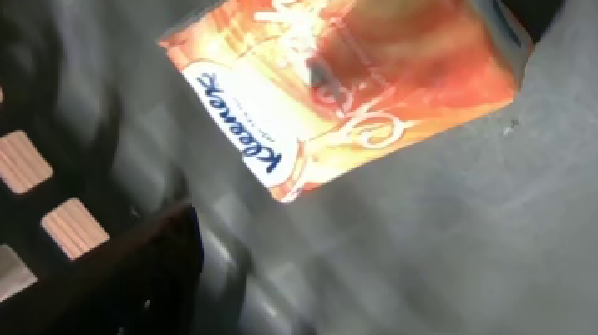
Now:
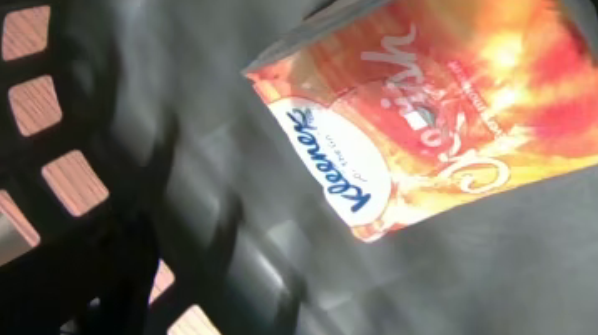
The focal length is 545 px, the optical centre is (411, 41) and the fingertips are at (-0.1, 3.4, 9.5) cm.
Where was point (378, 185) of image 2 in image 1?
[286, 145]
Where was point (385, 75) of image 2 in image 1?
[277, 34]
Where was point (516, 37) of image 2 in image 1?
out of view
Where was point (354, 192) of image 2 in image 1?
[267, 153]
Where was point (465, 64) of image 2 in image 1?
[347, 19]
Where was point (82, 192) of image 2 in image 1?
[25, 170]
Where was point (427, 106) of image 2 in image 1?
[318, 63]
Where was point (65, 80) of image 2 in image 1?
[5, 63]
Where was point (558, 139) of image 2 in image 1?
[443, 90]
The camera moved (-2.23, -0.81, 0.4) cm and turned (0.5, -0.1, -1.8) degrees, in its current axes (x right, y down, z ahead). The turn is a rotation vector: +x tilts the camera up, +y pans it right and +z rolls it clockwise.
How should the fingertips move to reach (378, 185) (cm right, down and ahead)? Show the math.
Match in image 1: (286, 145)
Lens distortion: small
Without the rotation = (286, 145) rotated by (-0.5, 0.1, 1.8) degrees = (284, 146)
Disparity in x = 284 - 378 = -94 px
Pixels from centre = 284 - 411 = -127 px
Depth = (focal length * move right - pixels from centre * move ahead) / disparity = (545 * (-2.23) - (-127) * 0.4) / (-94) = (-1215.35 - (-50.8)) / (-94) = -1164.55 / (-94) = 12.4 cm
Right of the camera = (x - centre x) * depth / focal length = (378 - 411) * 12.4 / 545 = -0.8 cm
Down from the camera = (y - centre y) * depth / focal length = (185 - 41) * 12.4 / 545 = 3.3 cm
From the fingertips = (right, down, depth) - fingertips = (-0.8, 3.3, 12.4) - (-0.1, 3.4, 9.5) = (-0.7, -0.1, 2.9) cm
Between the fingers? no
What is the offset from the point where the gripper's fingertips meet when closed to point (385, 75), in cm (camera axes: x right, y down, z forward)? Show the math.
Match in image 1: (277, 34)
Lens distortion: small
Without the rotation = (277, 34) rotated by (-0.5, 0.1, 1.8) degrees = (278, 35)
Disparity in x = 278 - 385 = -107 px
Pixels from centre = 278 - 411 = -133 px
Depth = (focal length * move right - pixels from centre * move ahead) / disparity = (545 * (-2.23) - (-133) * 0.4) / (-107) = (-1215.35 - (-53.2)) / (-107) = -1162.15 / (-107) = 10.9 cm
Right of the camera = (x - centre x) * depth / focal length = (385 - 411) * 10.9 / 545 = -0.5 cm
Down from the camera = (y - centre y) * depth / focal length = (75 - 41) * 10.9 / 545 = 0.7 cm
From the fingertips = (right, down, depth) - fingertips = (-0.5, 0.7, 10.9) - (-0.1, 3.4, 9.5) = (-0.4, -2.7, 1.4) cm
Between the fingers? no
